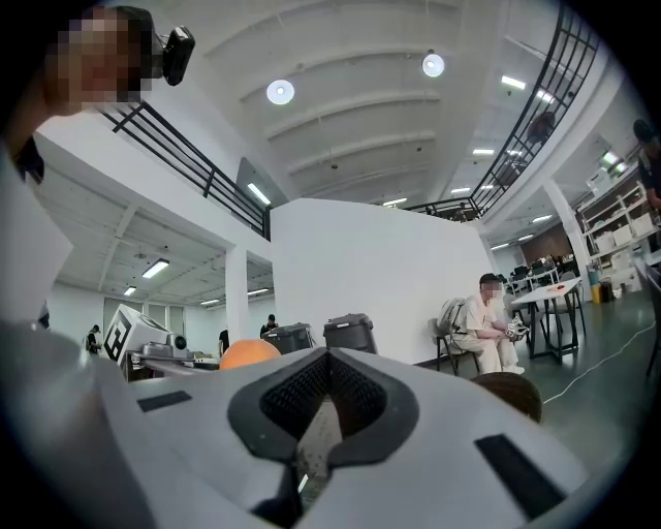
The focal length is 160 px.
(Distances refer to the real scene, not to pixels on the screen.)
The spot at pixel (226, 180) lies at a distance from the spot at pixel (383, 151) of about 499 cm.
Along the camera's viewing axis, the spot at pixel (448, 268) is 220 cm out.
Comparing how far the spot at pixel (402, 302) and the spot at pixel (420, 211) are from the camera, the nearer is the spot at pixel (402, 302).
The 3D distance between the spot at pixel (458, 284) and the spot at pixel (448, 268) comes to 31 cm.
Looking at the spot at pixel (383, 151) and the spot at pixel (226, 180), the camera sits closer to the spot at pixel (226, 180).
